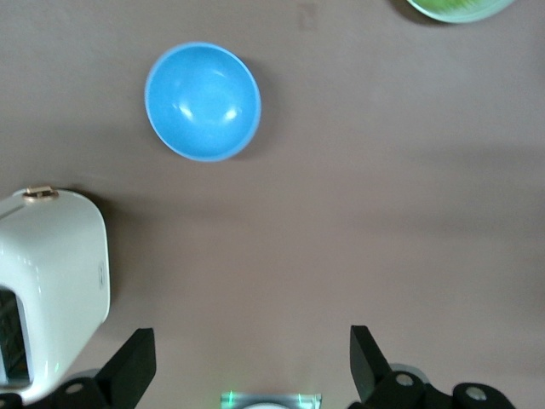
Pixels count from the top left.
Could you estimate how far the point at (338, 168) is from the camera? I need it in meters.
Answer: Approximately 0.482 m.
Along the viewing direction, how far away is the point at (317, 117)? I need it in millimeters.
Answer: It's roughly 456 mm from the lens.
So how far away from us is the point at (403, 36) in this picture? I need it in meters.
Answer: Looks like 0.424 m.
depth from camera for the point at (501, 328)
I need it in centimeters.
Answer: Looks like 60.1 cm.
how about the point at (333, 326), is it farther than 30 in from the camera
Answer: no
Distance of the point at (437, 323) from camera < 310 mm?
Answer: no
